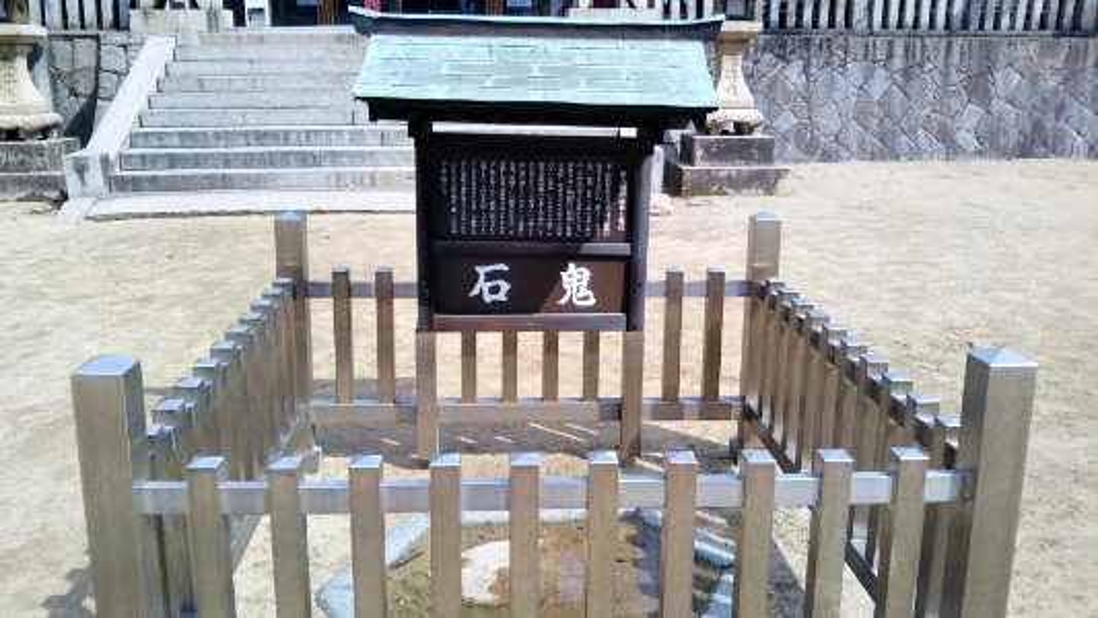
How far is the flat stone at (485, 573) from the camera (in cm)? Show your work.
Opposite edges: (486, 542), (486, 606)
Actual size ~ 20.7 cm
Apparent size = 606 - 542 = 64 px
Focal length ~ 950 px
Depth = focal length * actual size / apparent size = 950 * 20.7 / 64 = 307.3 cm
